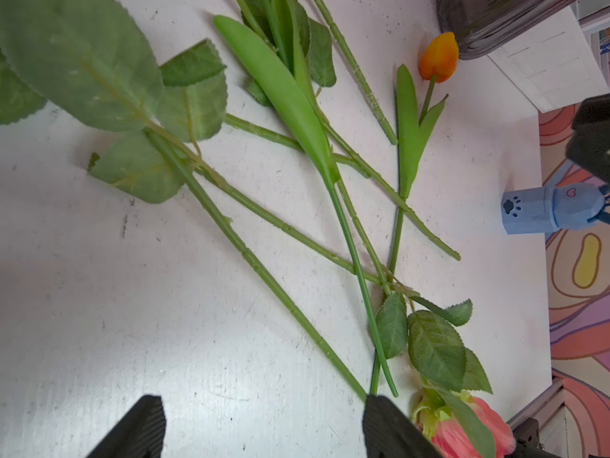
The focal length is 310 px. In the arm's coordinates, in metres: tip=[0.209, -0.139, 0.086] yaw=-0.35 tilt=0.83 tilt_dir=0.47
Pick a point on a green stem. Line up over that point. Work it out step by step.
Green stem: pixel (379, 114)
Where the gripper would land: (170, 357)
Offset right in the image ≈ 0.174 m
Offset up in the image ≈ 0.164 m
Image right, in the arm's axes = (cos(yaw), sin(yaw)) = (cos(-0.35), sin(-0.35)) = (0.939, -0.343)
Image up, in the arm's axes = (-sin(yaw), cos(yaw)) = (0.343, 0.939)
Move = offset right · image right + offset up · image up = 0.174 · (0.939, -0.343) + 0.164 · (0.343, 0.939) = (0.220, 0.094) m
Target = tip + move = (0.209, -0.139) + (0.220, 0.094) = (0.429, -0.045) m
Length of the move = √(0.220² + 0.094²) = 0.239 m
Lined up before the move (within 0.02 m)? 0.239 ≥ 0.02, so no
